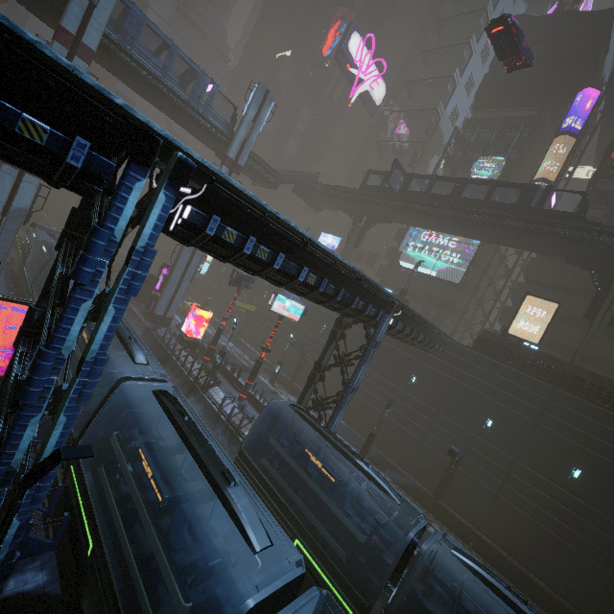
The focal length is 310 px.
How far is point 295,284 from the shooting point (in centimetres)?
1161

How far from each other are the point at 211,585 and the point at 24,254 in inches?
1299

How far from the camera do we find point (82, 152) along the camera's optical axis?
600cm

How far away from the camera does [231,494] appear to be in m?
7.40

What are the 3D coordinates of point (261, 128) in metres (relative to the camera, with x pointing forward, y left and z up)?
(32.94, 4.89, 19.20)

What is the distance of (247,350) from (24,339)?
103 ft

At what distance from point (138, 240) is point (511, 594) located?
14.1m

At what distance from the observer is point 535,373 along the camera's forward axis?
76.7ft

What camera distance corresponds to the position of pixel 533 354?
78.2ft

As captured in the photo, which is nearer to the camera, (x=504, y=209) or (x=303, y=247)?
(x=303, y=247)

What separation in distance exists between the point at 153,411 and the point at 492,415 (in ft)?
79.4

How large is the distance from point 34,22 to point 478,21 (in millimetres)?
85421

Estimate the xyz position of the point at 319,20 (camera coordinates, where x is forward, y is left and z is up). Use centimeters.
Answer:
(7706, -325, 7188)

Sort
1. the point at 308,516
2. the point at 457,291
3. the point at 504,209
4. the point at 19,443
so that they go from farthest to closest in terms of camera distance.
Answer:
the point at 457,291
the point at 504,209
the point at 308,516
the point at 19,443

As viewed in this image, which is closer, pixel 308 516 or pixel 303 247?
pixel 303 247

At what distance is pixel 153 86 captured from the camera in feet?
86.8

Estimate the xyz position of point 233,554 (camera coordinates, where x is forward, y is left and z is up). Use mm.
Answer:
(7742, 1851, -6254)

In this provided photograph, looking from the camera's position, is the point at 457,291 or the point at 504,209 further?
the point at 457,291

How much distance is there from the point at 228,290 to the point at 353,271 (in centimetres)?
3773

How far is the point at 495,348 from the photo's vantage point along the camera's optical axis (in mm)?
25844

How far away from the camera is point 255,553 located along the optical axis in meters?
6.48

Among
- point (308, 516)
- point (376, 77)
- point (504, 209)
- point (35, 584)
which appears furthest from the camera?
point (376, 77)

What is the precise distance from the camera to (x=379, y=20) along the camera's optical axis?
70438mm
